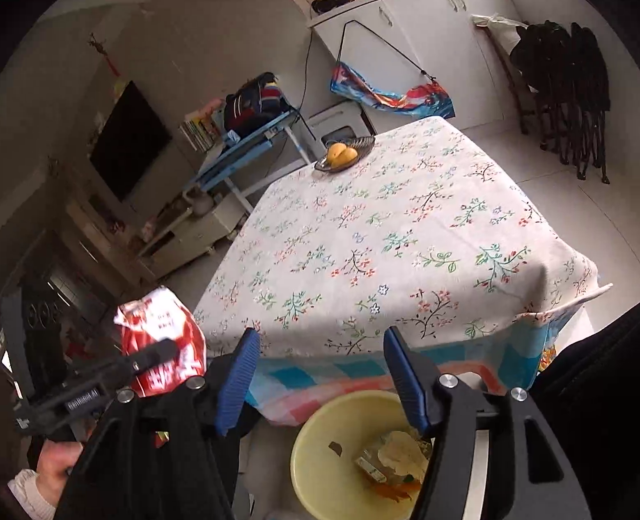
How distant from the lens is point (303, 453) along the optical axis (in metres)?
0.30

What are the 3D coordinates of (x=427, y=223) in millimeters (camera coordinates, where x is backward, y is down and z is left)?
(-249, -40, -114)

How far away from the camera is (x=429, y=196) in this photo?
278mm

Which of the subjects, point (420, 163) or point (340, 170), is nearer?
point (420, 163)

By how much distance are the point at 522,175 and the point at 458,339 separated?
1.05 metres

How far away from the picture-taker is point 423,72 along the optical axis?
3.169 ft

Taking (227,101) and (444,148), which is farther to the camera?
(227,101)

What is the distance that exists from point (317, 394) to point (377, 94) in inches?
52.60

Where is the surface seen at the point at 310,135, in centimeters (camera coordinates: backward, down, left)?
(-133.7, -72.4, 5.5)

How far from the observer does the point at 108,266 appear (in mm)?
3149

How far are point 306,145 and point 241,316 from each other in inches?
54.60

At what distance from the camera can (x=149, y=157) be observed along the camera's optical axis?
5.771ft

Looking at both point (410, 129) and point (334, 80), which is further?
point (334, 80)

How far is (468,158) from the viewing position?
0.29 meters

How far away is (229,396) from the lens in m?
0.07

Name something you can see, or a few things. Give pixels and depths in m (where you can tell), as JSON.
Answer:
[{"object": "yellow bucket", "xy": [318, 467], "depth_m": 0.311}, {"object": "orange peel", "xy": [394, 491]}]

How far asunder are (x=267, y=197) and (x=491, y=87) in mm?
1390

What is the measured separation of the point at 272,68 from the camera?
1.26 m
